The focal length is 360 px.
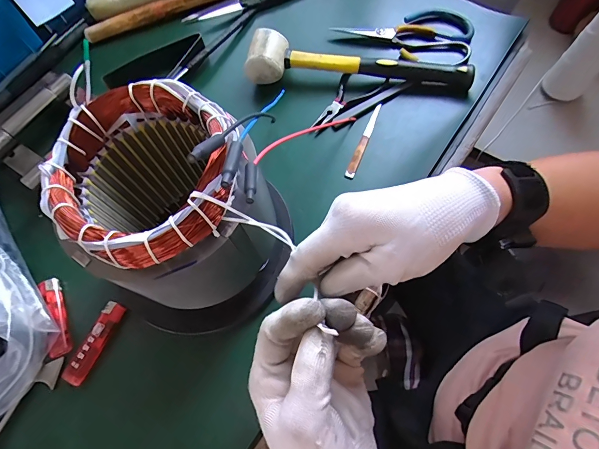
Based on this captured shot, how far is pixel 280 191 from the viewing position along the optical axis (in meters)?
0.412

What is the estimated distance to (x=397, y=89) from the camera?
46.6 cm

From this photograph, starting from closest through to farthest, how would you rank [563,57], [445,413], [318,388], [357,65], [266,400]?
[318,388]
[266,400]
[445,413]
[357,65]
[563,57]

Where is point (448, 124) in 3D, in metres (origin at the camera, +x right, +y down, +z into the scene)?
(0.194, -0.130, 0.462)

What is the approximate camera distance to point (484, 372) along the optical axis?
389 mm

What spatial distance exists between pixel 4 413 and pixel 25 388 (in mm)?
26

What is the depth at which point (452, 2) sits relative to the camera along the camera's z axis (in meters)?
0.532

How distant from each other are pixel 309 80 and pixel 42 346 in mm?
433

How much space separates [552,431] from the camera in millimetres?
214

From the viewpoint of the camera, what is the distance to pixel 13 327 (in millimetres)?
329

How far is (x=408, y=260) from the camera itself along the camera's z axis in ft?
0.669

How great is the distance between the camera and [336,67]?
459 millimetres

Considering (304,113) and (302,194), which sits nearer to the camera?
(302,194)

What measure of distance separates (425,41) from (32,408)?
637 millimetres

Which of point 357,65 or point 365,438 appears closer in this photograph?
point 365,438

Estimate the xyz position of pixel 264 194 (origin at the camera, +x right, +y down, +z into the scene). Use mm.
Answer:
(-38, -32, 378)

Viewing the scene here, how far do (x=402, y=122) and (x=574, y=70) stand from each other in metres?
0.378

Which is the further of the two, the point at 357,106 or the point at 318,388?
the point at 357,106

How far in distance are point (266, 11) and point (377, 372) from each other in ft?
2.023

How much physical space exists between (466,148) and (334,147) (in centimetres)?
16.1

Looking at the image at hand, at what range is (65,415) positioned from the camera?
0.342 meters

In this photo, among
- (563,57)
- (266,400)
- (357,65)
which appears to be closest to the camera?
(266,400)

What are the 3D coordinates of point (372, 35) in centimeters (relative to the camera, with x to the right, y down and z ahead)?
(10.3, -26.6, 50.0)
